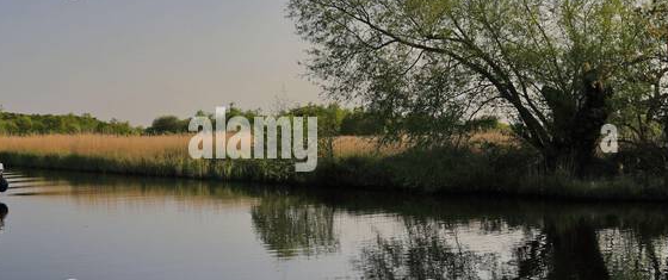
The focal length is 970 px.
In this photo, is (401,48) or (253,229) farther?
(401,48)

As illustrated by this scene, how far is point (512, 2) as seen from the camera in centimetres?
2860

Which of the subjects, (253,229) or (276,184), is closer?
(253,229)

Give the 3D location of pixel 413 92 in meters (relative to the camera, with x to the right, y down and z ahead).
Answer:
(2.32, -1.40, 29.16)

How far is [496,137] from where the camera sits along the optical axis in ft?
96.9

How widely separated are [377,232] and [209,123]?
88.1 feet

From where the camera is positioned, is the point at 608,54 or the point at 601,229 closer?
the point at 601,229

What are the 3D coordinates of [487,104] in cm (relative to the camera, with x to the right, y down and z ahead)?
(443, -102, 2886)

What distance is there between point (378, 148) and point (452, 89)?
11.6 ft

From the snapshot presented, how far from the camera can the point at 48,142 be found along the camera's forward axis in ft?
177

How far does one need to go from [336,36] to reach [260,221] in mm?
10820

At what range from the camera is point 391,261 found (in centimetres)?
1405

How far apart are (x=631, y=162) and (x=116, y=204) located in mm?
14057

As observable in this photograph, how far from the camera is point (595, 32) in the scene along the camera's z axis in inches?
1089

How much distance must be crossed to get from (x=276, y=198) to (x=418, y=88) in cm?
531

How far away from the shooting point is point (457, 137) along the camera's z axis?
29.1 metres

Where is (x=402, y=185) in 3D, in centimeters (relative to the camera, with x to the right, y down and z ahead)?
(211, 142, 3044)

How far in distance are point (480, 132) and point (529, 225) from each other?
1011cm

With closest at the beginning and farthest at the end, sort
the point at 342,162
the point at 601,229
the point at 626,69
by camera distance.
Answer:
the point at 601,229
the point at 626,69
the point at 342,162

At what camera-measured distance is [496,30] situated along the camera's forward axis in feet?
94.0

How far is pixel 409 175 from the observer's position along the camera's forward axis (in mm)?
29656

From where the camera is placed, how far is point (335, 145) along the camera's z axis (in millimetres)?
34451

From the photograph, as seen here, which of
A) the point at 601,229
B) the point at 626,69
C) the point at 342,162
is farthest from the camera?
the point at 342,162
